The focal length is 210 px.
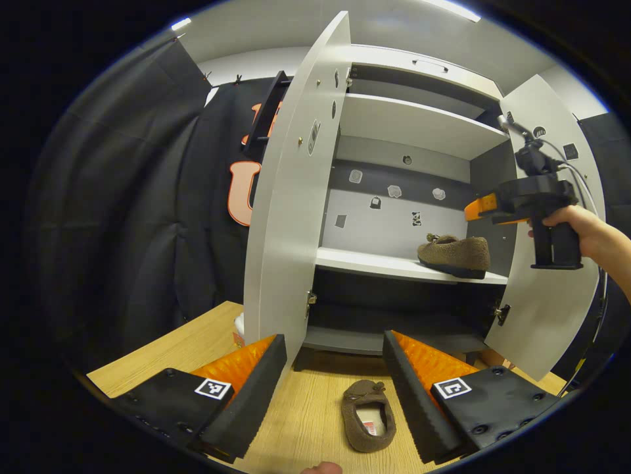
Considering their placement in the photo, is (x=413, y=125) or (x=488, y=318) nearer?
(x=488, y=318)

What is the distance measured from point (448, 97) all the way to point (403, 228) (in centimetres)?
56.4

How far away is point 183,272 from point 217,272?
16.9cm

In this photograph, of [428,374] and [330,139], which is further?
[330,139]

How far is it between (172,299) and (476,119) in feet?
4.868

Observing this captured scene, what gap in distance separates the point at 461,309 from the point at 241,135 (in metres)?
1.188

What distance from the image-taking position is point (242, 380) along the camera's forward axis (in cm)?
8.3

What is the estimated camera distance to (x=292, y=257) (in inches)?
9.26

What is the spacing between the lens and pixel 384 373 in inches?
16.71

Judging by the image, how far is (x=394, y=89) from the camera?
0.499 meters

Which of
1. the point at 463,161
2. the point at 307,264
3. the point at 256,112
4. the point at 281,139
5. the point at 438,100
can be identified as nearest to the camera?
the point at 281,139

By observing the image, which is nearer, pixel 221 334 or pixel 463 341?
pixel 463 341

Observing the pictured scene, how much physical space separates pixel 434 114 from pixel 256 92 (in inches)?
36.05

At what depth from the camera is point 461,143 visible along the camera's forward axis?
1.658 ft

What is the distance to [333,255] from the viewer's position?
18.58 inches

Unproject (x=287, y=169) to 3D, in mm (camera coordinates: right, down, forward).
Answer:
(-25, -65, 170)

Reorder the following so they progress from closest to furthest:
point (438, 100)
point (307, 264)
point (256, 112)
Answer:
point (307, 264) → point (438, 100) → point (256, 112)

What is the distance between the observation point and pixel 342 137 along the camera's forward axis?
2.215 feet

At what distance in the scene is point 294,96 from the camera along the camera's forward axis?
0.147m

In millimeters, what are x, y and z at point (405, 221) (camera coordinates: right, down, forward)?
(303, -60, 658)

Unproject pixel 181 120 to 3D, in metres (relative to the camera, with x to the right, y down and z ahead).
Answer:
(-0.608, -0.579, 0.649)

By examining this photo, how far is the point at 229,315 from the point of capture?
0.697 m

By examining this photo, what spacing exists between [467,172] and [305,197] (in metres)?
0.712
